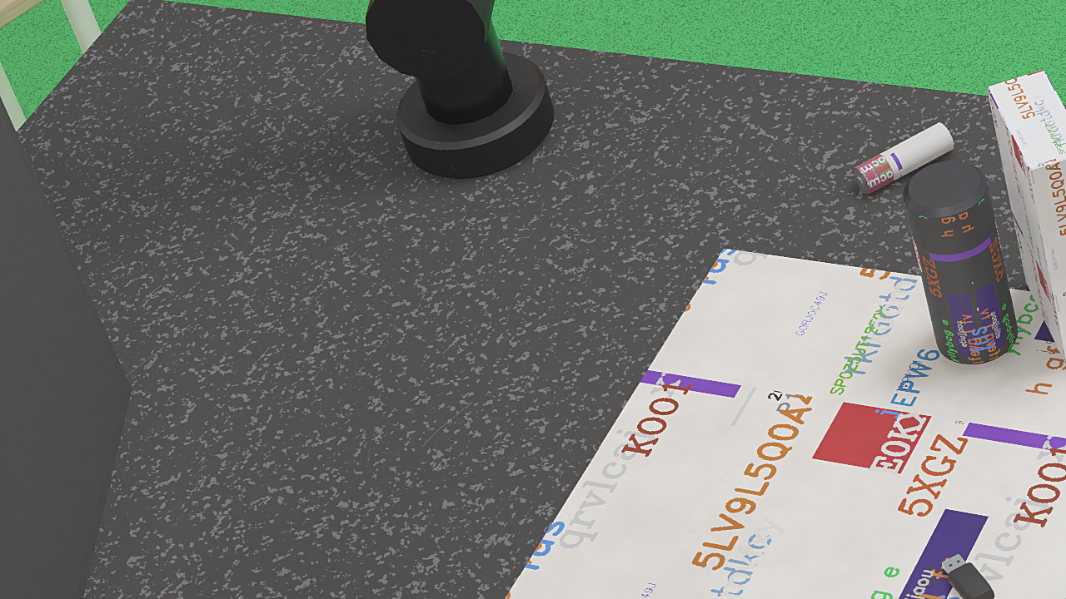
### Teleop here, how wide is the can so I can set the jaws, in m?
0.05 meters.

